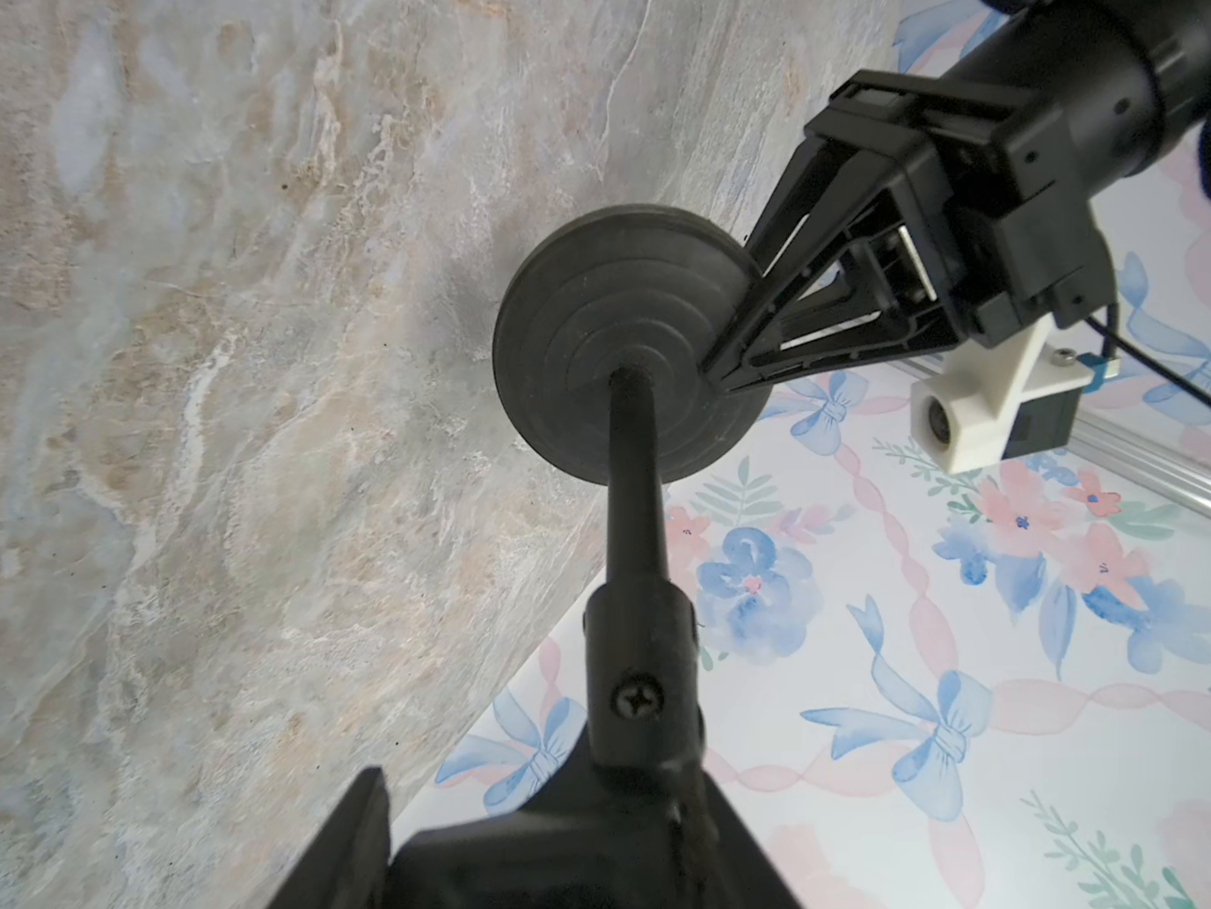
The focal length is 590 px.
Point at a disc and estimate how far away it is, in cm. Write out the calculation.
Position in the image: (629, 288)
Edges: (493, 362), (718, 334)
Span in the image = √((718 − 493)² + (362 − 334)²) = 227 px
Real span ≈ 8.6 cm
Distance = focal length × real span ÷ span in the image = 590 × 8.6 ÷ 227 = 22.4 cm
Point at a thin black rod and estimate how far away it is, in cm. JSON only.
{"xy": [635, 481], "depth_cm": 17.2}
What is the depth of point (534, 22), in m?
0.24
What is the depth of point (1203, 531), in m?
0.65
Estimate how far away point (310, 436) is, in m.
0.26
